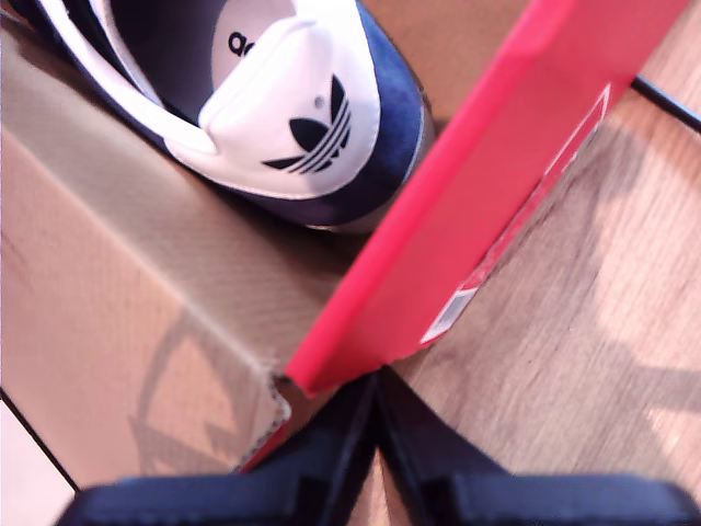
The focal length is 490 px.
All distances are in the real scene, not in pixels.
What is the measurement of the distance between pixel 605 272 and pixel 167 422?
146 mm

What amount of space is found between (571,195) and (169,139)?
0.442 ft

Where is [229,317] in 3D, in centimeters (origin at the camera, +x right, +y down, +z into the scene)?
(-2.6, 0.9, 9.7)

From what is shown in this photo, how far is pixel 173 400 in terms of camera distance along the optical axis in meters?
0.109

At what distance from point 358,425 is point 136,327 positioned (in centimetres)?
5.4

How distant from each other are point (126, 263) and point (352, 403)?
0.057 meters

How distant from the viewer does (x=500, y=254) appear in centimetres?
17.2

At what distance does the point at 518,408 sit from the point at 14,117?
0.590 feet

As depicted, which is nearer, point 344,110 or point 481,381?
point 344,110

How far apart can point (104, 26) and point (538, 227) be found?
6.13 inches

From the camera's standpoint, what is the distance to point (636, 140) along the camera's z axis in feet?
0.559

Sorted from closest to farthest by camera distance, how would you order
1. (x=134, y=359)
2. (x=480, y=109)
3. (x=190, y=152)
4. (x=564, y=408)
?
(x=480, y=109) → (x=134, y=359) → (x=190, y=152) → (x=564, y=408)

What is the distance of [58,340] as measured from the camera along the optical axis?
0.145 meters

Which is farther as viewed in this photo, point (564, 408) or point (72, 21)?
point (564, 408)

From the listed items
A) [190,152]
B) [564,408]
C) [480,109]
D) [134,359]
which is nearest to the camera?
[480,109]

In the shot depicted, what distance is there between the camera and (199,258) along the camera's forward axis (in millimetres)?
113

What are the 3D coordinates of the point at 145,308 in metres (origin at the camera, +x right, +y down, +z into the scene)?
(-0.046, 0.007, 0.105)

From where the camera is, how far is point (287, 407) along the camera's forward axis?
89 millimetres

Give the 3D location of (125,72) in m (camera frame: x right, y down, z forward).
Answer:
(-0.070, -0.059, 0.147)

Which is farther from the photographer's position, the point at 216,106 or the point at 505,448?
the point at 505,448

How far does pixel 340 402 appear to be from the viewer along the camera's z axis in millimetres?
106

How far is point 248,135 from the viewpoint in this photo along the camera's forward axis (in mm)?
126

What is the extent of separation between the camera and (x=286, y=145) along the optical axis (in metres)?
0.130
